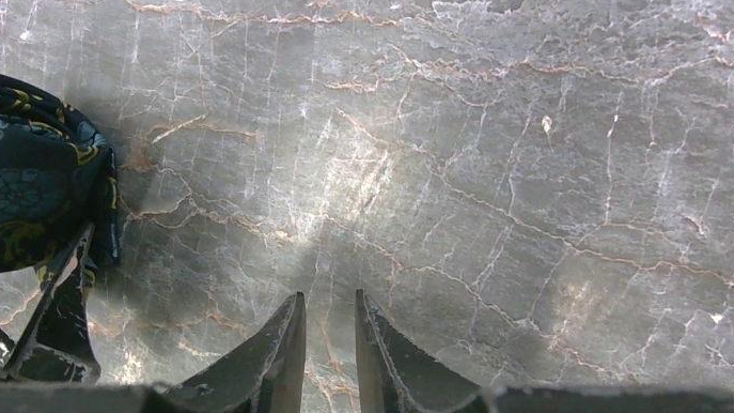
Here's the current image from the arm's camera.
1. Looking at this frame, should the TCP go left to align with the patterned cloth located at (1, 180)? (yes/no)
yes
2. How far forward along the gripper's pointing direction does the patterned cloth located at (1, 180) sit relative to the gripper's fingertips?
around 0.049m
